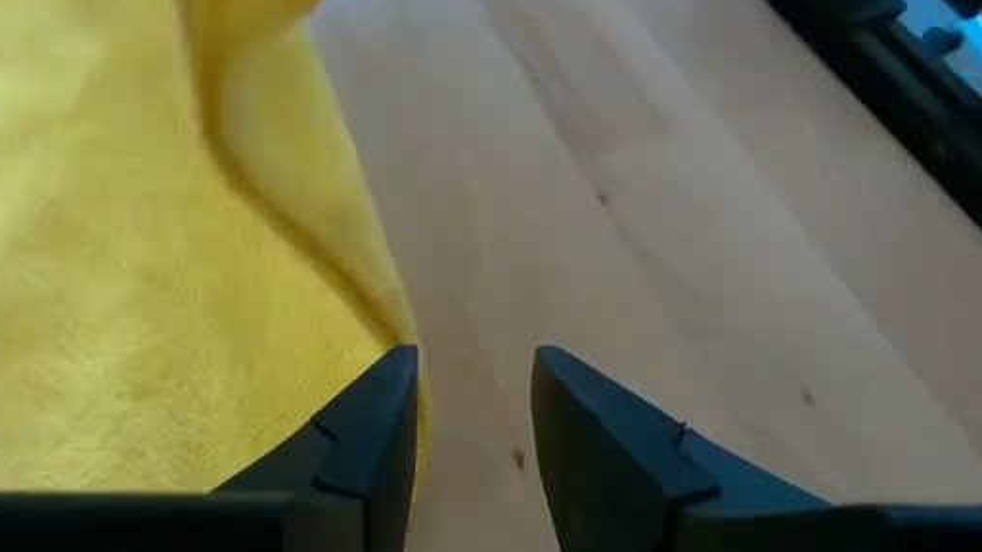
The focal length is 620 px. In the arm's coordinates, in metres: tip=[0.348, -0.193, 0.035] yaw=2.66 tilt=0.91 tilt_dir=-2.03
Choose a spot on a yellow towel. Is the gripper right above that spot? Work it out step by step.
Yellow towel: at (104, 296)
Spot straight below the gripper: (473, 446)
Offset right in the picture ~ -0.096 m
Offset up in the picture ~ 0.039 m
Picture right, in the arm's axes = (cos(yaw), sin(yaw)) = (cos(2.66), sin(2.66)) = (-0.886, 0.463)
Picture up, in the arm's axes = (-sin(yaw), cos(yaw)) = (-0.463, -0.886)
Move = offset right * picture right + offset up * picture up = -0.096 * (-0.886, 0.463) + 0.039 * (-0.463, -0.886) = (0.067, -0.079) m
Target = tip + move = (0.348, -0.193) + (0.067, -0.079) = (0.415, -0.272) m
Distance to move = sqrt(0.067**2 + (-0.079)**2) = 0.104 m
Lined up (within 0.02 m)? 0.104 >= 0.02, so no
